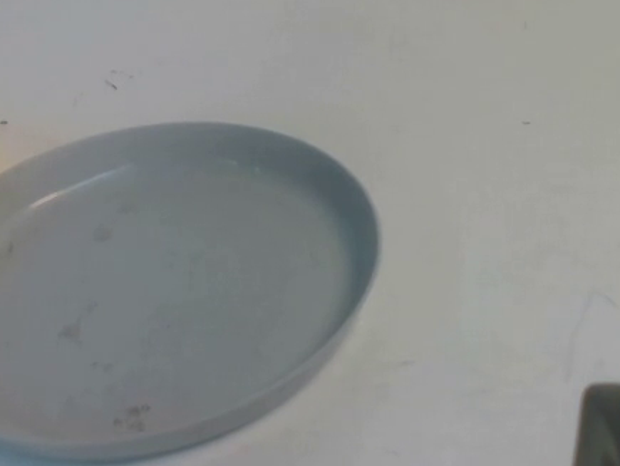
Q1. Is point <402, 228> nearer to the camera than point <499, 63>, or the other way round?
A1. point <402, 228>

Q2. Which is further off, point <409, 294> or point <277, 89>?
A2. point <277, 89>

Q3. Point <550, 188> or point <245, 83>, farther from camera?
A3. point <245, 83>

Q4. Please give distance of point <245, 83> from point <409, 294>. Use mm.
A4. 185

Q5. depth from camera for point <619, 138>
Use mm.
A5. 398

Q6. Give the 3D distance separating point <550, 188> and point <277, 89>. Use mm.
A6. 157

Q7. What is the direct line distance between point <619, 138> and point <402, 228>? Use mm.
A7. 117

